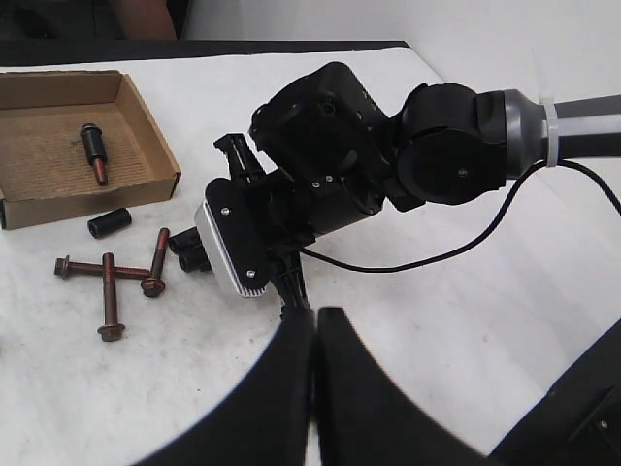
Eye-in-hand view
Seen from the camera, the surface at (293, 269) lies at a depth of three hundred ninety-nine millimetres.
The depth offset of the surface at (316, 451) relative to the surface at (266, 425) is three hundred twelve millimetres.
Measured point to point, the surface at (390, 293) and the surface at (448, 303) are seventy-five millimetres apart.
